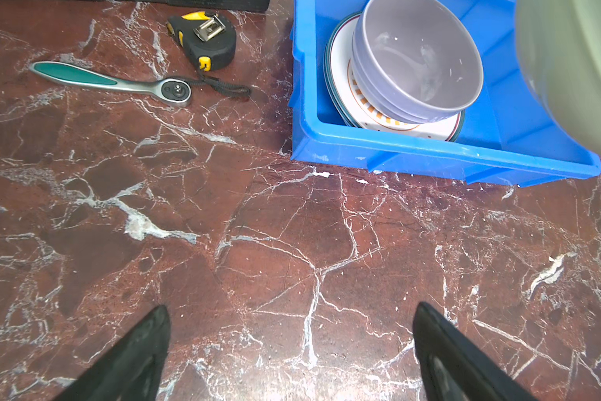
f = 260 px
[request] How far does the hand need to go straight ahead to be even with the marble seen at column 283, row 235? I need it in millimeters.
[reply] About 161 millimeters
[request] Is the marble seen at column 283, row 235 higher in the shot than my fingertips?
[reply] Yep
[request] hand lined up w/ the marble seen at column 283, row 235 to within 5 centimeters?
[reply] Nope
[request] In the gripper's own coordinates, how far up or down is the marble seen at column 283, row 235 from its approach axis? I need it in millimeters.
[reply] Down 103 millimeters
